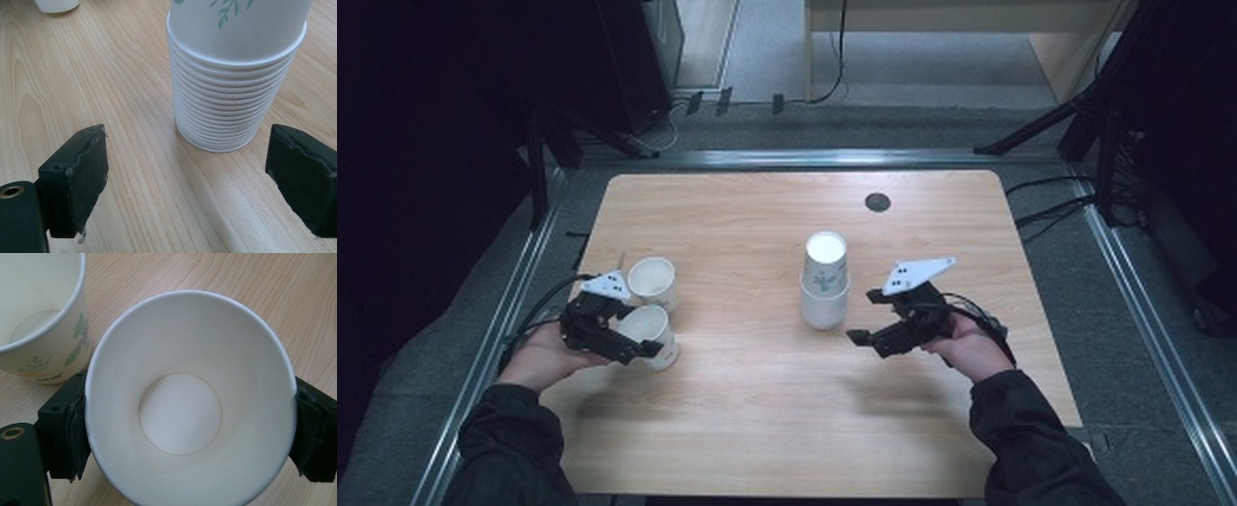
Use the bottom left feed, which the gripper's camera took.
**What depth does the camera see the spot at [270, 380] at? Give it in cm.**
8.9 centimetres

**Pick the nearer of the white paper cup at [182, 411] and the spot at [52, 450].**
The spot at [52, 450]

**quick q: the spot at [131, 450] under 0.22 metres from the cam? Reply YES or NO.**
YES

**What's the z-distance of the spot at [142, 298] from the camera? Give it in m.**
0.175 metres

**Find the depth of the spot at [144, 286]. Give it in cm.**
17.8 centimetres

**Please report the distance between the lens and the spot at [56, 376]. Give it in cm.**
12.5 centimetres

